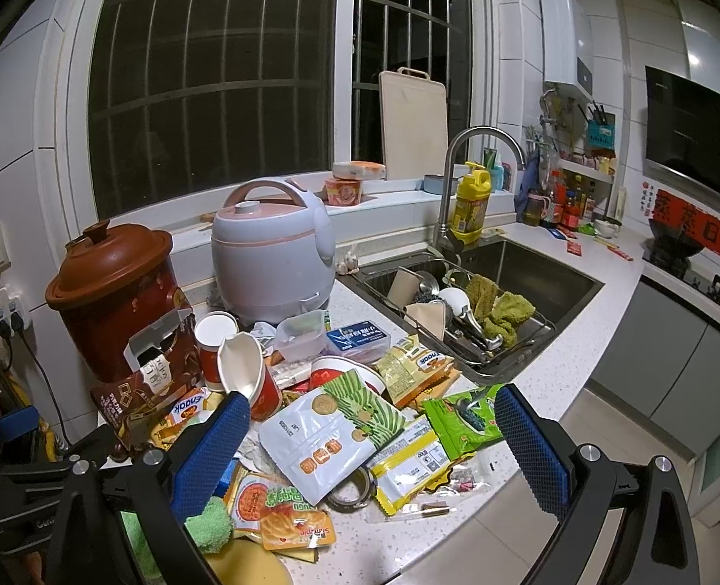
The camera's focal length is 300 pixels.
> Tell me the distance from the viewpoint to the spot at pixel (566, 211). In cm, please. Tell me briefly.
109.1 centimeters.
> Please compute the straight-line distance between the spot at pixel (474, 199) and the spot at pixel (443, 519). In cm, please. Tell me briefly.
76.5 centimeters or so.
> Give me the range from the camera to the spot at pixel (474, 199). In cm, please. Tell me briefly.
Close to 77.1 centimeters.
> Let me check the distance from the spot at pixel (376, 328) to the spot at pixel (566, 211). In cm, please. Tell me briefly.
Estimated: 118.1 centimeters.
